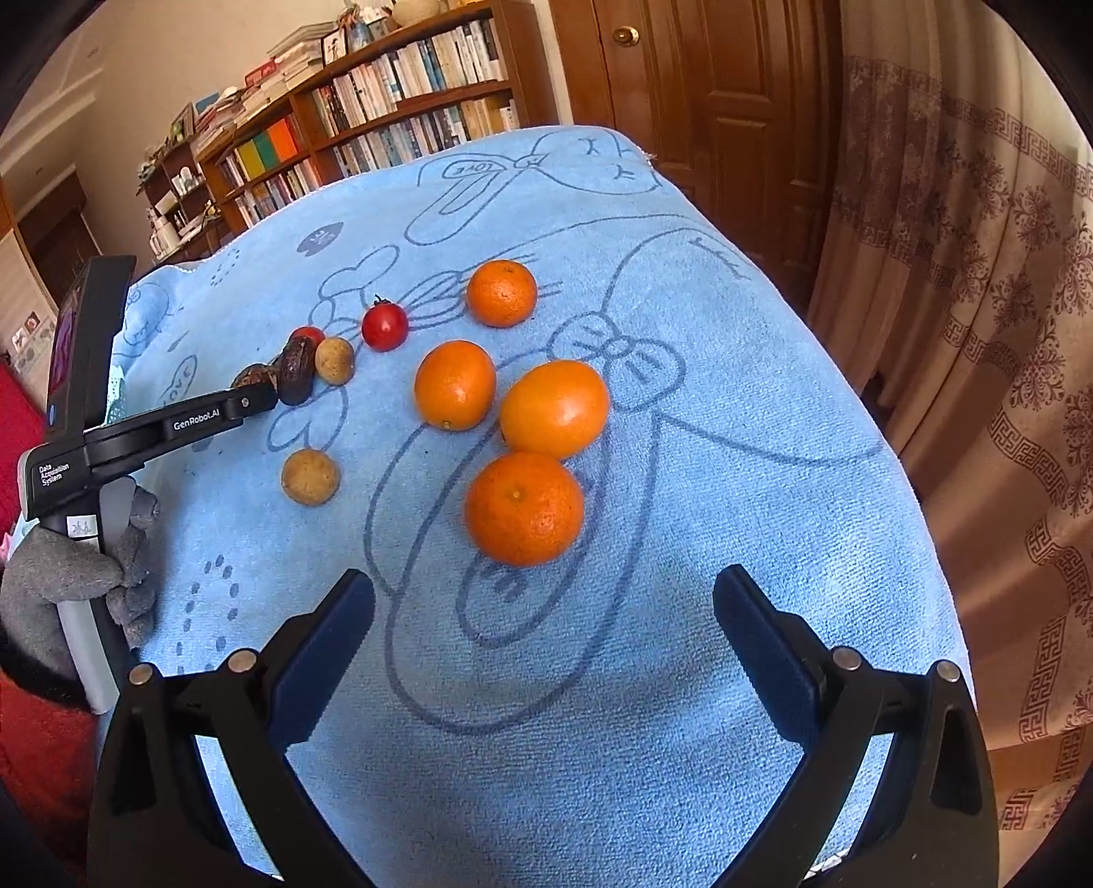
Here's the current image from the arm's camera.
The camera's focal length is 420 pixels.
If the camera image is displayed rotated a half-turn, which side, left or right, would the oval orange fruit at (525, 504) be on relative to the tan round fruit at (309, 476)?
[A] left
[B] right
A
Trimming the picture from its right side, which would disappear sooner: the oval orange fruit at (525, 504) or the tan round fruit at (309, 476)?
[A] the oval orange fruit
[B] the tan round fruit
A
